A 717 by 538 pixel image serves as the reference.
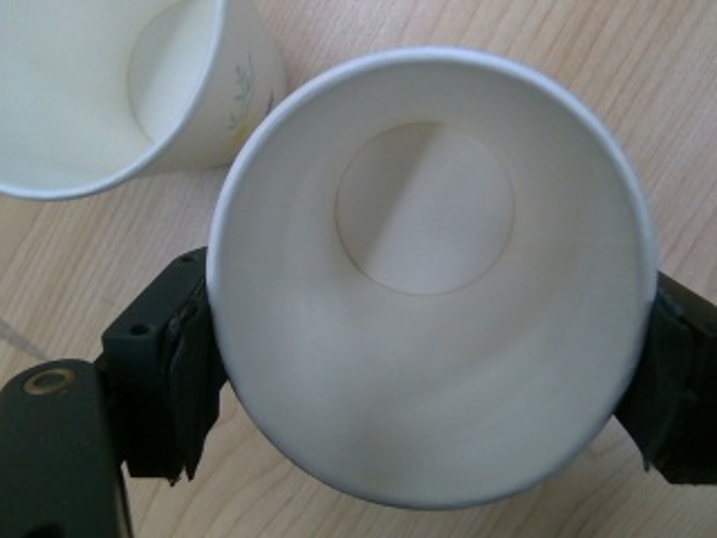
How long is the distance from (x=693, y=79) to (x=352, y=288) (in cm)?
12.0

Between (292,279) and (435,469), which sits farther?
(292,279)

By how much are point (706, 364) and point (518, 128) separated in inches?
1.91

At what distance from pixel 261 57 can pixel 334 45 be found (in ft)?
0.14

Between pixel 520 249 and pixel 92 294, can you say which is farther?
pixel 92 294

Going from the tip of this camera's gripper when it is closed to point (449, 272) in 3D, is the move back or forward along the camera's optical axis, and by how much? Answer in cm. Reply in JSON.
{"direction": "forward", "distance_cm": 3.1}

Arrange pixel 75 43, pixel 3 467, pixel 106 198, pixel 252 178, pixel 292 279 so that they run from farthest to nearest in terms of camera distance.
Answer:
pixel 106 198
pixel 75 43
pixel 292 279
pixel 252 178
pixel 3 467

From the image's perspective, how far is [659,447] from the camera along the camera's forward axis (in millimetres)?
74

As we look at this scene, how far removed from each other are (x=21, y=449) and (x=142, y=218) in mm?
127

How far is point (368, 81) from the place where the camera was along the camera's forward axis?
0.247 ft

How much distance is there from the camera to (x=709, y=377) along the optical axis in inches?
2.69

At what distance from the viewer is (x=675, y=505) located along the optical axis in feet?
0.54

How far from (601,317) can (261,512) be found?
14.9 cm

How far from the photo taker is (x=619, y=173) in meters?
0.07

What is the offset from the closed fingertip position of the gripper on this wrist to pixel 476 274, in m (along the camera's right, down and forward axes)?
(0.025, 0.000, 0.027)

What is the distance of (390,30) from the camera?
154 millimetres

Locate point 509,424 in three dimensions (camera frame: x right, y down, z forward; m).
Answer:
(0.027, 0.028, 0.088)

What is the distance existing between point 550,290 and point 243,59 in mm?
79

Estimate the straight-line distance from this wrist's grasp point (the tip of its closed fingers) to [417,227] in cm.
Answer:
3.4

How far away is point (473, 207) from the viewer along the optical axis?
135 mm

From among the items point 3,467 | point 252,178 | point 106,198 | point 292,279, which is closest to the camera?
point 3,467

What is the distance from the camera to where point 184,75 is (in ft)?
0.53

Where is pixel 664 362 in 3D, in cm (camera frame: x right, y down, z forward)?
(4.6, 1.4, 7.4)

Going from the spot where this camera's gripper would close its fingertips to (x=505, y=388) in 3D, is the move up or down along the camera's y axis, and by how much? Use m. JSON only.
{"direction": "down", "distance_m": 0.021}

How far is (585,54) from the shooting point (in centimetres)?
14.9

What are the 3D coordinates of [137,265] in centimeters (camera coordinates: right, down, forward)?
(-7.9, -0.1, 17.3)

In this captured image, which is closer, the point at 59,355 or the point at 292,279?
the point at 292,279
